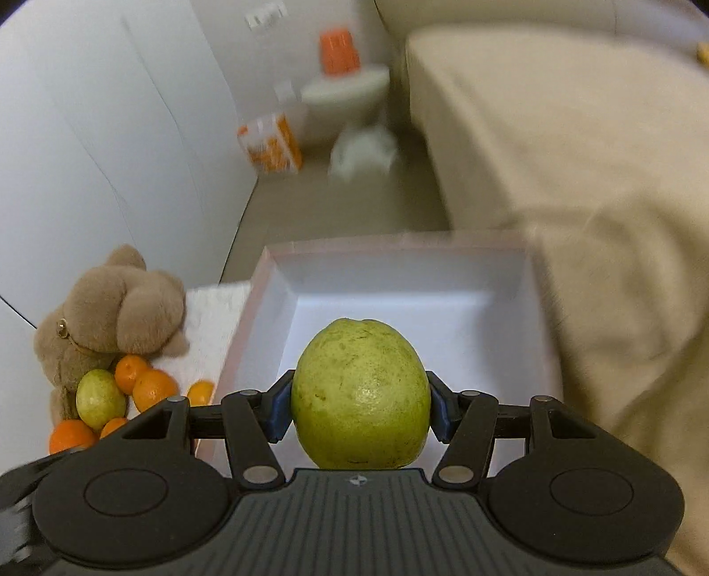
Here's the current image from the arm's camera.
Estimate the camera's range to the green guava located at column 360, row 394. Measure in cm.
It's roughly 9.6cm from the lens.
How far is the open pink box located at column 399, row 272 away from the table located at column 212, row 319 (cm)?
Approximately 19.8cm.
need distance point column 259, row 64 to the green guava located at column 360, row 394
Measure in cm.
The distance is about 155.0cm.
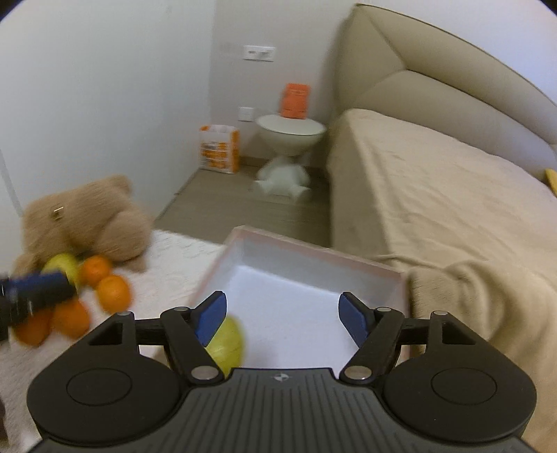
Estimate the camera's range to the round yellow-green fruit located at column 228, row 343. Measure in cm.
It's roughly 20.4cm from the lens.
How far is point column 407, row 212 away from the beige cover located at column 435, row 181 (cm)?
Approximately 20.3cm.
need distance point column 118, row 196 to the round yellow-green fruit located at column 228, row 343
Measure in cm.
The distance is about 22.0cm.
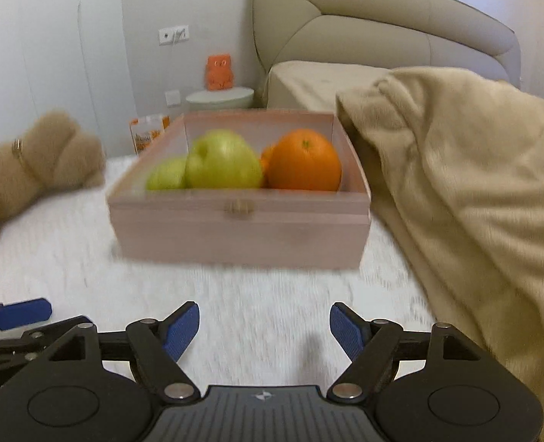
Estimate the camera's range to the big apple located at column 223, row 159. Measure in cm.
It's roughly 20.9cm from the lens.
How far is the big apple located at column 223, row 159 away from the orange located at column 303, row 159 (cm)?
Approximately 6.5cm.
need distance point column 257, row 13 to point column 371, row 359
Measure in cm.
The distance is about 150.3cm.
